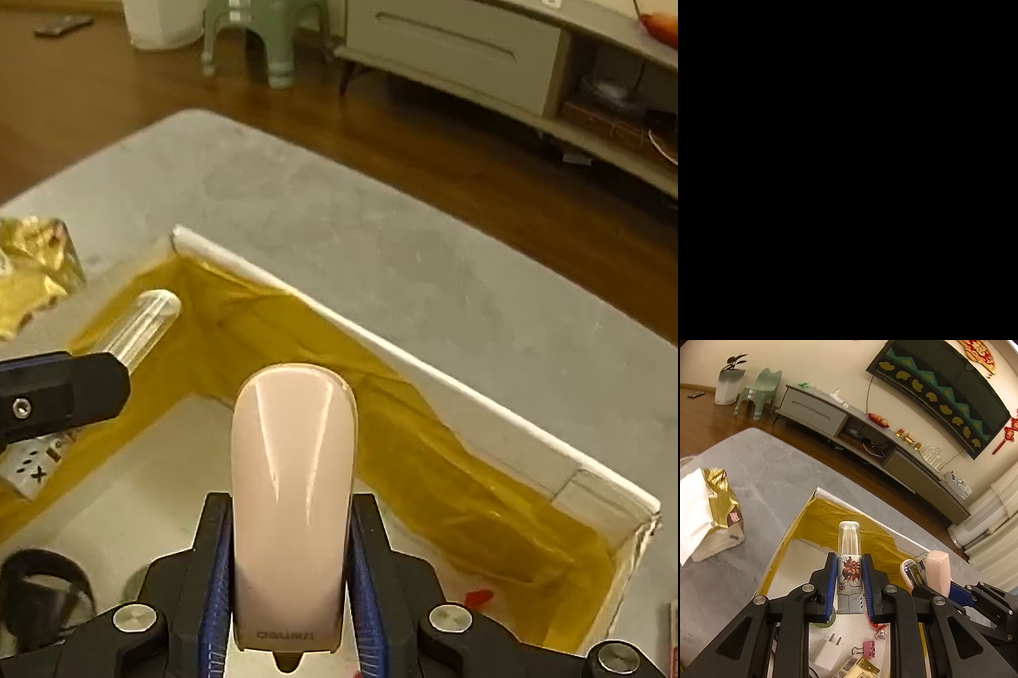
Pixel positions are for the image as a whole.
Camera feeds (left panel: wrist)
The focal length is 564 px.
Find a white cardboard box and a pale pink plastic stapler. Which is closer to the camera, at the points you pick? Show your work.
White cardboard box: pixel (593, 482), depth ≈ 15.7 cm
Pale pink plastic stapler: pixel (292, 491), depth ≈ 10.0 cm
Compare the depths: 10.0 < 15.7
Closer to the camera: pale pink plastic stapler
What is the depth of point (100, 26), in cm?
222.3
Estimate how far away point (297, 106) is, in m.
1.525
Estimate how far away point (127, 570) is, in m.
0.256
